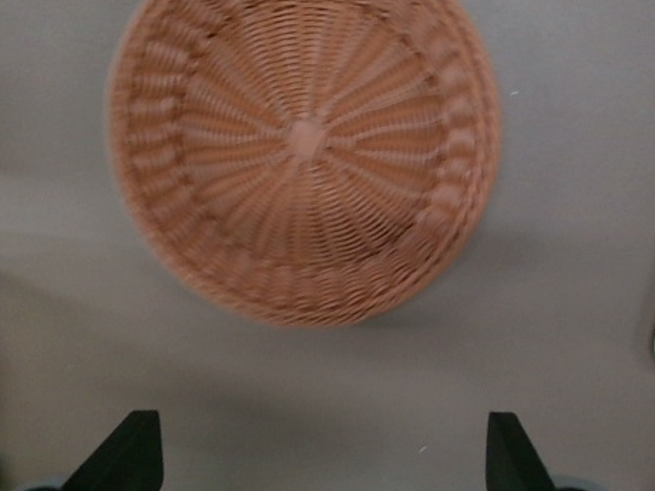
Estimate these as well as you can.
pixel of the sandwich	not in view
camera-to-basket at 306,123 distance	44.7 cm
